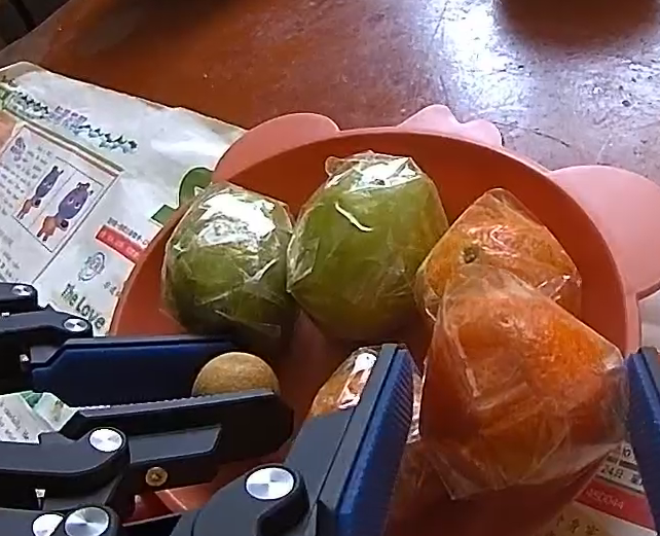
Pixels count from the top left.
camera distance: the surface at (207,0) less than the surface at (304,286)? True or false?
False.
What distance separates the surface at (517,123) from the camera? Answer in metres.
Approx. 0.219 m.
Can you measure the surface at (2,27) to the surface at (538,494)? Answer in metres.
Approx. 1.238 m.
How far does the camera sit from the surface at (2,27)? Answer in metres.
Approx. 1.028 m.
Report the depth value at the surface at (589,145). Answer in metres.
Approx. 0.200 m.
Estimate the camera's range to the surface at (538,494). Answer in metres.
Approx. 0.115 m.
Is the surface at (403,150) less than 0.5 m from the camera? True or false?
True.
